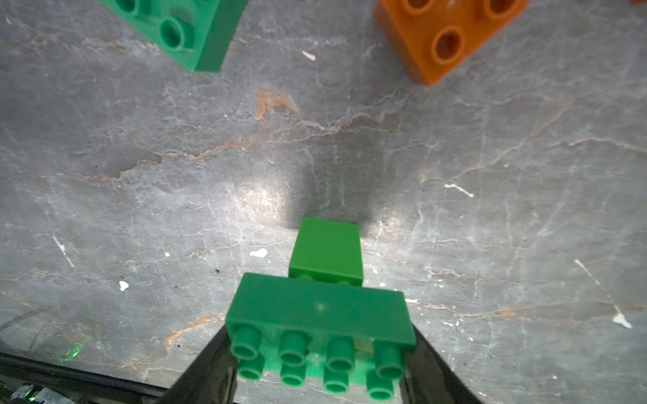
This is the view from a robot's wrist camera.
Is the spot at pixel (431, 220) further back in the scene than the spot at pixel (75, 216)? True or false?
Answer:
False
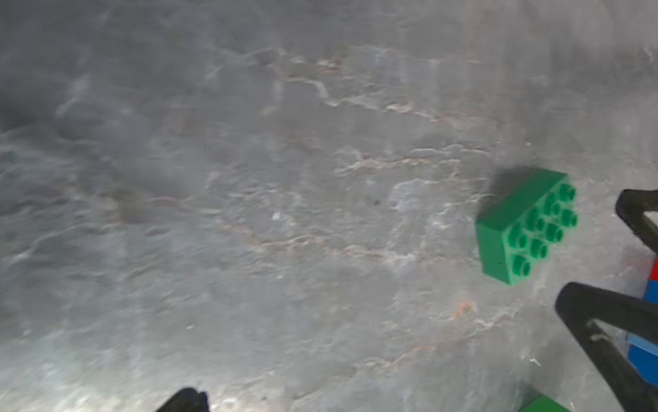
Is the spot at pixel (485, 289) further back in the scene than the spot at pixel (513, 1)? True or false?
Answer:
True
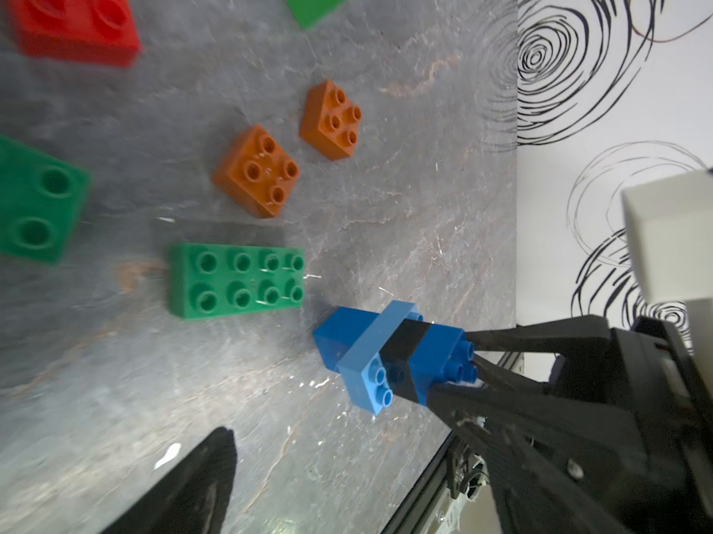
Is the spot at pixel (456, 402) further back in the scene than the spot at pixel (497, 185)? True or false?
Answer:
False
